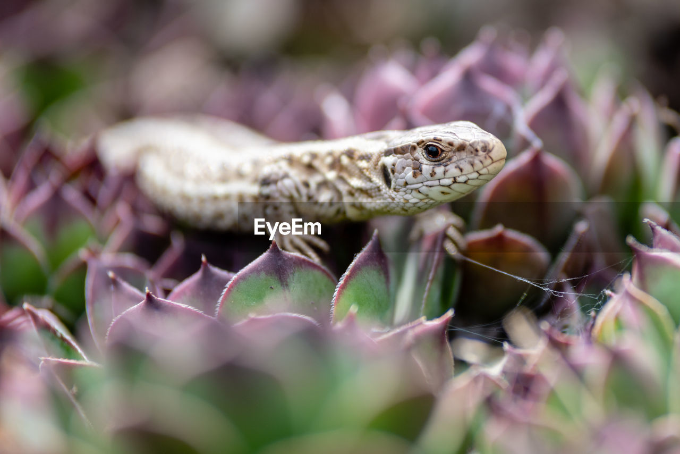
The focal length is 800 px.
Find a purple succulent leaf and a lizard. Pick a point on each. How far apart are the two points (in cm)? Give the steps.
Purple succulent leaf: at (279, 287), depth ≈ 9.4 cm
Lizard: at (299, 173), depth ≈ 12.9 cm
Offset across the image ≈ 1.6 cm
Depth offset = 12.9 − 9.4 = 3.5 cm
Straight-line distance = √(offset across the image² + depth offset²) = √(1.6² + 3.5²) = 3.8 cm
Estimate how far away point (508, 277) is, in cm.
10.5
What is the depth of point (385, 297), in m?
0.10
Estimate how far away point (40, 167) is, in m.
0.13
